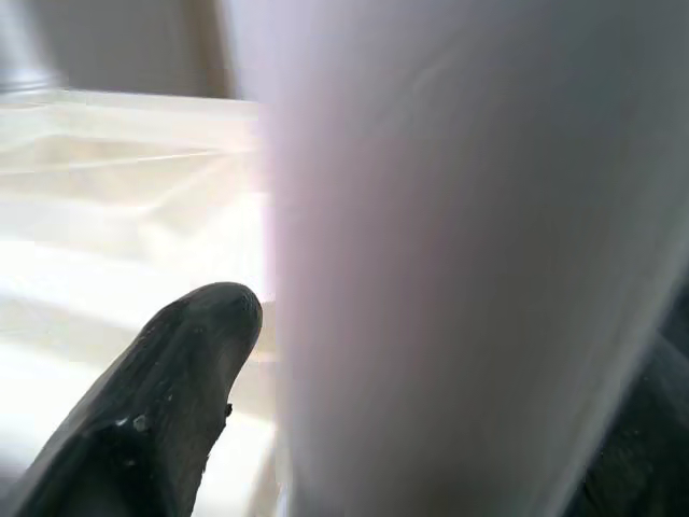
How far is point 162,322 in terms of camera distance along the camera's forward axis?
0.073 m

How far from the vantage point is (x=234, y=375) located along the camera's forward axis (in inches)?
3.37

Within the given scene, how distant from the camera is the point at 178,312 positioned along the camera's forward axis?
0.250 ft

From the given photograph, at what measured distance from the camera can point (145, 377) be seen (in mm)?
62

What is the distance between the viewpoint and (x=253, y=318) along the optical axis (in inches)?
3.74

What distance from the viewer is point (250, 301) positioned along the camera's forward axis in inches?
3.81

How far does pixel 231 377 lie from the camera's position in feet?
0.274
